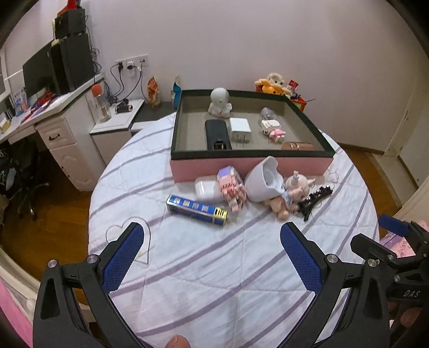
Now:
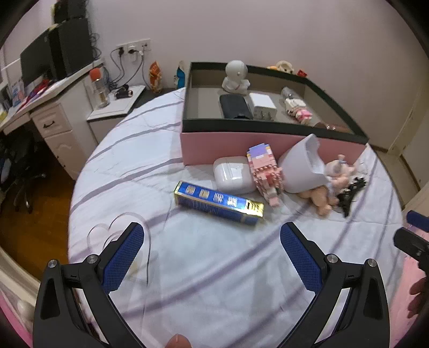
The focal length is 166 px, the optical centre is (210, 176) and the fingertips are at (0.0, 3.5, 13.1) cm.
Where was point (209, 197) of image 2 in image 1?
[189, 206]
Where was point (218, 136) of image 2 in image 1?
[196, 162]
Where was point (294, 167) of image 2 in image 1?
[254, 183]
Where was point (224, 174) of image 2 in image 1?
[201, 189]
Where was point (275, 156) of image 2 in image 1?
[241, 174]
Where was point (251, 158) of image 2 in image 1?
[219, 178]
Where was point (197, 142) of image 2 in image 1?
[182, 166]
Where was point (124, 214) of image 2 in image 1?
[131, 218]
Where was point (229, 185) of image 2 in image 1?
[204, 197]
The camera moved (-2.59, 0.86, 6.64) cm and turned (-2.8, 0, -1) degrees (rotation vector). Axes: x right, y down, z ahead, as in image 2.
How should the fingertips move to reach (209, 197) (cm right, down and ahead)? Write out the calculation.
Match in image 1: (189, 206)
Lens distortion: too large to triangulate
Depth by eye ≈ 14.1 cm
Right of the camera = (x - centre x) · depth / focal length = (209 - 210) · 14.1 / 166 = -0.1 cm
Down from the camera = (y - centre y) · depth / focal length = (197 - 176) · 14.1 / 166 = 1.8 cm
From the fingertips = (right, down, depth) - fingertips = (-0.1, 1.8, 14.1) - (0.0, 3.5, 13.1) = (-0.1, -1.7, 1.0) cm
Would the fingertips close on that exact spot? maybe
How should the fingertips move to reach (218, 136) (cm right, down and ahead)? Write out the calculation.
Match in image 1: (196, 162)
Lens distortion: small
Without the rotation = (196, 162) rotated by (2.8, 0, 1) degrees = (196, 154)
Disparity in x = 196 - 218 = -22 px
Pixels from centre = 196 - 210 = -14 px
Depth = (focal length · move right - pixels from centre · move ahead) / disparity = (166 · (-2.59) - (-14) · 6.64) / (-22) = (-429.94 - (-92.96)) / (-22) = -336.98 / (-22) = 15.3 cm
Right of the camera = (x - centre x) · depth / focal length = (218 - 210) · 15.3 / 166 = 0.7 cm
Down from the camera = (y - centre y) · depth / focal length = (136 - 176) · 15.3 / 166 = -3.7 cm
From the fingertips = (right, down, depth) - fingertips = (0.7, -3.7, 15.3) - (0.0, 3.5, 13.1) = (0.7, -7.2, 2.2) cm
Would the fingertips close on that exact spot? no
